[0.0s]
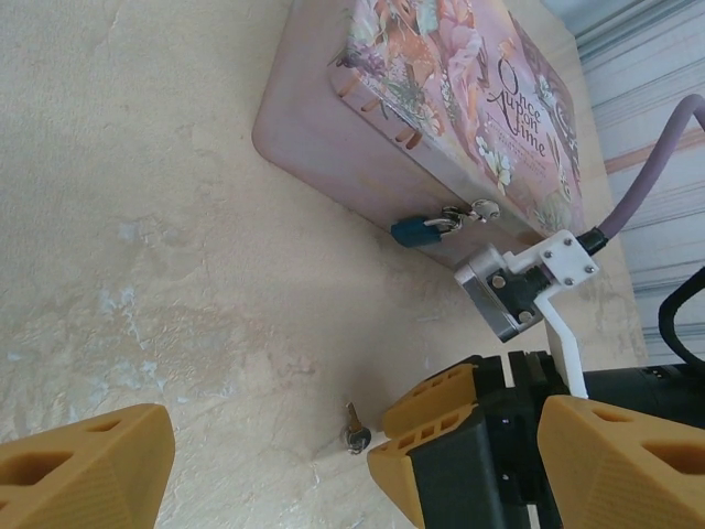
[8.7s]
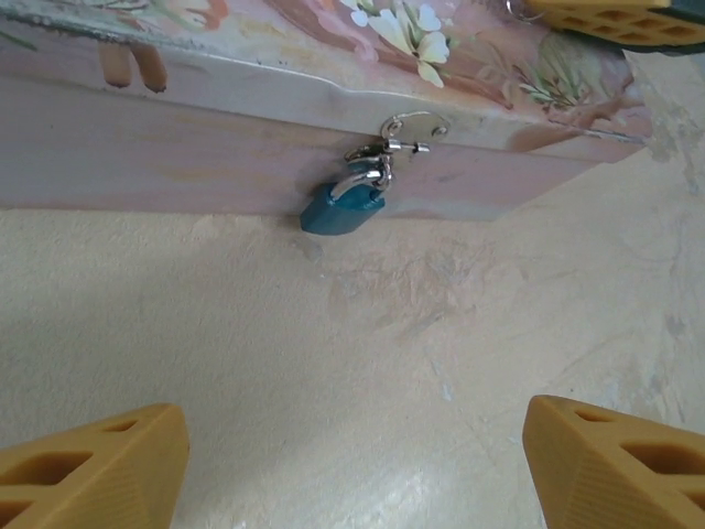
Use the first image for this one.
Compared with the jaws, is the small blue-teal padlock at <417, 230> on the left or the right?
Right.

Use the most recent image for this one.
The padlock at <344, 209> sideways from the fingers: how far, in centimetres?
0.3 cm to the left.

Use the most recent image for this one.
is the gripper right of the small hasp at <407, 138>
No.

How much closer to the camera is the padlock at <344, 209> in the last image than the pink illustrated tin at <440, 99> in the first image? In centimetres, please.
7.4 cm.

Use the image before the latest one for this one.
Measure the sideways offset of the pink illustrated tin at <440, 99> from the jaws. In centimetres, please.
4.7 cm to the right.

